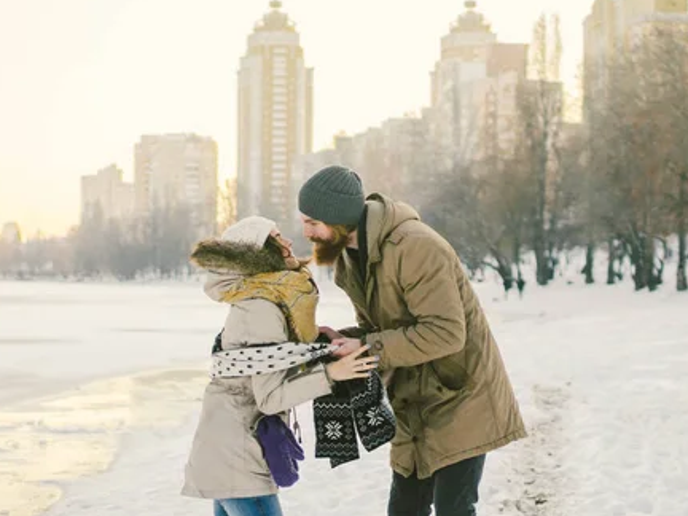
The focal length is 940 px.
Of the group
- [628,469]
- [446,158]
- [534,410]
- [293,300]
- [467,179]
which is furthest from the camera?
[446,158]

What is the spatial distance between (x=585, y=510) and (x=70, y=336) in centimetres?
2132

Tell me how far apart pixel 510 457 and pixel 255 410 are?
5.01m

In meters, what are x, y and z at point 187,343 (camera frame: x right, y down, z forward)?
(-3.90, 2.12, 23.40)

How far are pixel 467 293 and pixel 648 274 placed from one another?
3258 cm

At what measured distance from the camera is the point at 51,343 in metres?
23.6

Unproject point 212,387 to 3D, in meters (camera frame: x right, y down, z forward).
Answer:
(-0.48, 0.48, 3.46)

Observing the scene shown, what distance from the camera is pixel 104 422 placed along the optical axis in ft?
39.4

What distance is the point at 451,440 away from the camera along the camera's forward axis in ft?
11.6

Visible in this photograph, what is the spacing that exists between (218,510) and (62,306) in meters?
43.6

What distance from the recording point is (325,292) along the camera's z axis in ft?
194

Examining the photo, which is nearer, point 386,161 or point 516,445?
point 516,445

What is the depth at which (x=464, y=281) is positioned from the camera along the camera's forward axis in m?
3.59

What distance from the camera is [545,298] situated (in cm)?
3778

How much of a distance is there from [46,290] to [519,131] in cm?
4623

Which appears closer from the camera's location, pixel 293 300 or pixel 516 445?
pixel 293 300

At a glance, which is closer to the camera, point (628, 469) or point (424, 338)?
point (424, 338)

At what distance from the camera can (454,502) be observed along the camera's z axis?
3557mm

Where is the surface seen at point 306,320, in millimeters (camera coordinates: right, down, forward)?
(-134, 225, 3375)

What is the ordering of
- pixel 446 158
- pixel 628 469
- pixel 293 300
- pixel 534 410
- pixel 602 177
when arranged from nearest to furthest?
pixel 293 300 → pixel 628 469 → pixel 534 410 → pixel 602 177 → pixel 446 158

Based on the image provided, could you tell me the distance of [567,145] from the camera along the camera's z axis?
44821 millimetres

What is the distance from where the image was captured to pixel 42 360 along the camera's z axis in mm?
19360

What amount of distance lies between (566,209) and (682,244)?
1348 centimetres
